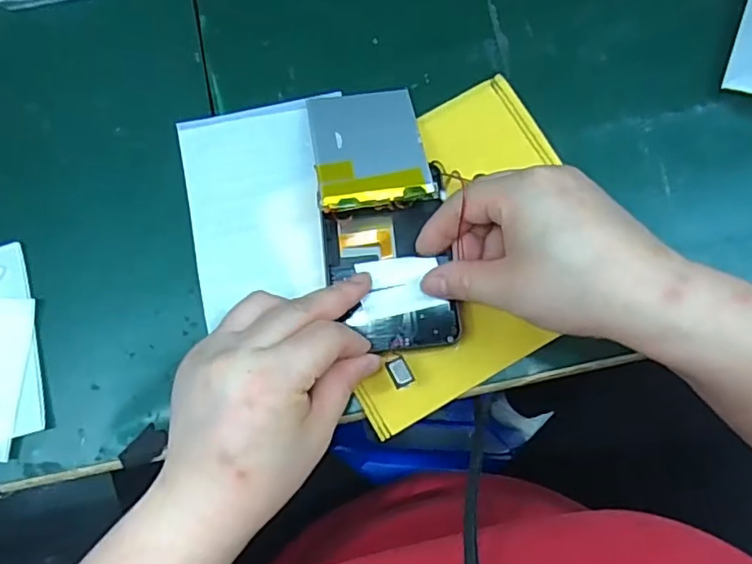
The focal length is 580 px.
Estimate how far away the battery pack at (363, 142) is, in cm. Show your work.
Opposite edges: (314, 156), (422, 141)
Physical span ≈ 6.3 cm
Apparent span = √((422 − 314)² + (156 − 141)²) = 109 px
Depth = focal length × physical span / apparent span = 580 × 6.3 / 109 = 33.5 cm
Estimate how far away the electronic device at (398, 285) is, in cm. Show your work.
Opposite edges: (382, 207), (403, 351)
Physical span ≈ 8.2 cm
Apparent span = √((403 − 382)² + (351 − 207)²) = 146 px
Depth = focal length × physical span / apparent span = 580 × 8.2 / 146 = 32.6 cm
